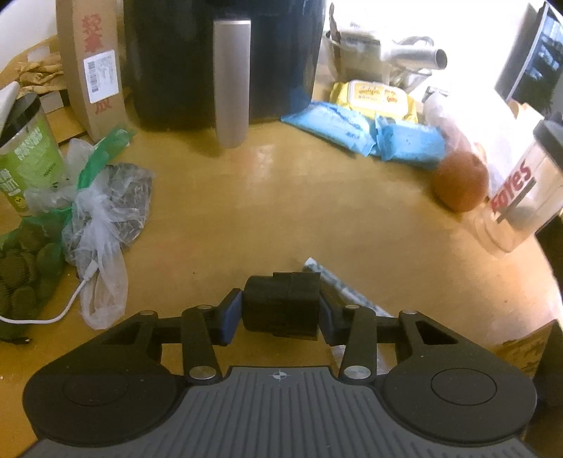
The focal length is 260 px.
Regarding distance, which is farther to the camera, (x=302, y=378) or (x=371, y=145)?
(x=371, y=145)

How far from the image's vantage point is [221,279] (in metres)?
0.201

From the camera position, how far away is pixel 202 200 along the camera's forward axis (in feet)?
0.797

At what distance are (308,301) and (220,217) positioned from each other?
0.430 feet

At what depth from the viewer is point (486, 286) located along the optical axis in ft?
0.741

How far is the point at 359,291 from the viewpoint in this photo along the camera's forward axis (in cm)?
20.9

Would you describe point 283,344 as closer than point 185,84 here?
Yes

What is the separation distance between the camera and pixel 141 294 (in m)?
0.184

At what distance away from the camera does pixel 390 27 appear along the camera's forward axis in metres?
0.409

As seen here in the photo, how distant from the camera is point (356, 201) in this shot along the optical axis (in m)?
0.266

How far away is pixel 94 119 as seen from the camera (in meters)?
0.241

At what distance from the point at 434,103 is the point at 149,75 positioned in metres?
0.416

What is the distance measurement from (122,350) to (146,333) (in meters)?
0.015

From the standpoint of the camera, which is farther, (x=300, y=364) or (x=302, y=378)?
(x=300, y=364)

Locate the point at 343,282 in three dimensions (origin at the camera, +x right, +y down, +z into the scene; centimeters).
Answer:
(4.9, 3.6, 19.5)

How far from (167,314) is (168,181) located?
0.141m

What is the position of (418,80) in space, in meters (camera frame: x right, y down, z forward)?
(0.254, -0.283, 0.367)

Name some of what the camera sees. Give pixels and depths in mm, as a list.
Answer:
- wooden table [246,211]: 242 mm
- black cylinder [282,305]: 139 mm
